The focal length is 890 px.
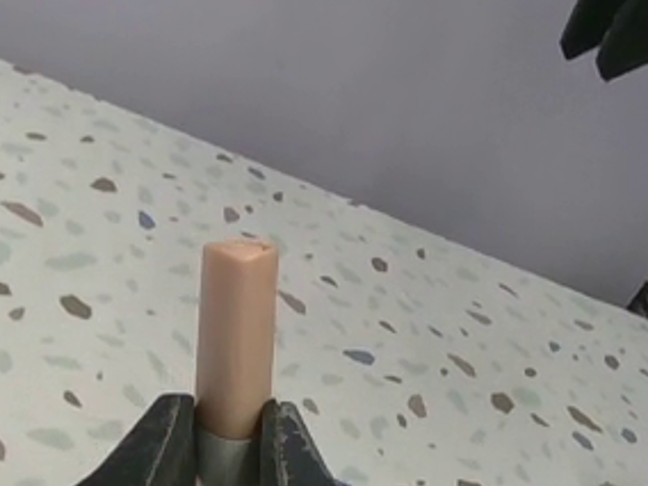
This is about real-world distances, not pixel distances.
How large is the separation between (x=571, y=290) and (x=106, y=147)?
40.8 cm

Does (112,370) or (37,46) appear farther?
(37,46)

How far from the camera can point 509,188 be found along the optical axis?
0.781 meters

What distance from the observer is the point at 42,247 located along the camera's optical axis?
47.5cm

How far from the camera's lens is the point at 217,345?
0.454 ft

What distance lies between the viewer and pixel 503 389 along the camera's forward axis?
575mm

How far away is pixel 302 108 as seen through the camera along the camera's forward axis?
0.734m

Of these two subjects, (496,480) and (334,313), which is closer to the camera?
(496,480)

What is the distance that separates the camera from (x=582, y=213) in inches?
31.41

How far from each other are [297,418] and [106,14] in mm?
618

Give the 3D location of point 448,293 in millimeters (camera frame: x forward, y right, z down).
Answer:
(654, 90, 37)

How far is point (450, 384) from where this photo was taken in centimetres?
55.0

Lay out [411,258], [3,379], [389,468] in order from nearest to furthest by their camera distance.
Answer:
1. [3,379]
2. [389,468]
3. [411,258]

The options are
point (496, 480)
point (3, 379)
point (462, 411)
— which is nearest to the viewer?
point (3, 379)

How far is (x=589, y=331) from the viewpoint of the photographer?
27.89 inches

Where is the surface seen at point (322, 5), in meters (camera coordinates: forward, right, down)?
(0.694, -0.002, -0.183)

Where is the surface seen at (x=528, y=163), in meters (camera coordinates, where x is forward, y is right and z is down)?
(0.771, 0.173, -0.068)

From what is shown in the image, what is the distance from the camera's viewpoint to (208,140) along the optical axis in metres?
0.741

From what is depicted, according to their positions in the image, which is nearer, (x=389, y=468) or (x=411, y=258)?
(x=389, y=468)

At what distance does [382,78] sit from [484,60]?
0.272 feet

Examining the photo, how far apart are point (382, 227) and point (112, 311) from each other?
0.940ft

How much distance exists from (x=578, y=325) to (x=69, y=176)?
0.409 m

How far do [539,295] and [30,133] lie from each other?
1.348 ft
